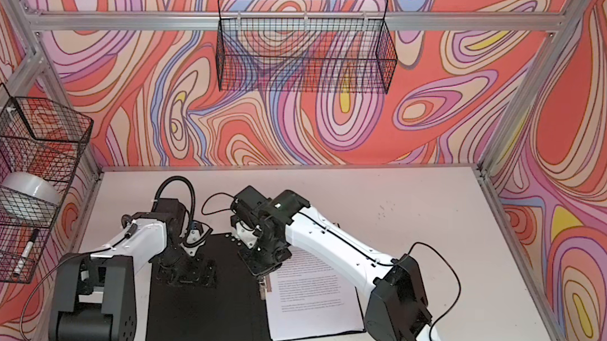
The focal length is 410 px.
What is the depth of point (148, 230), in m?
0.680
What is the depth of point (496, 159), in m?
1.236
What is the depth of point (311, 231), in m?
0.665
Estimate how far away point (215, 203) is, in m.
0.786
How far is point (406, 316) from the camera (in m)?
0.625
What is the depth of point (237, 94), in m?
1.094
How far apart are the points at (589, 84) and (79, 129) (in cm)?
109.5
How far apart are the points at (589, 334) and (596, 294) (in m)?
0.092
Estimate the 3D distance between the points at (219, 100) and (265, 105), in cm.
12.5
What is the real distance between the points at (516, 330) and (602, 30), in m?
0.660
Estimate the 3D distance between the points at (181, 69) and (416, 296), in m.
0.778
